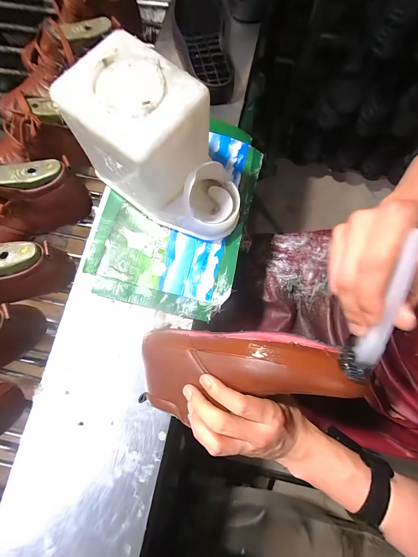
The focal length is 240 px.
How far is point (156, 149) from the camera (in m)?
0.279
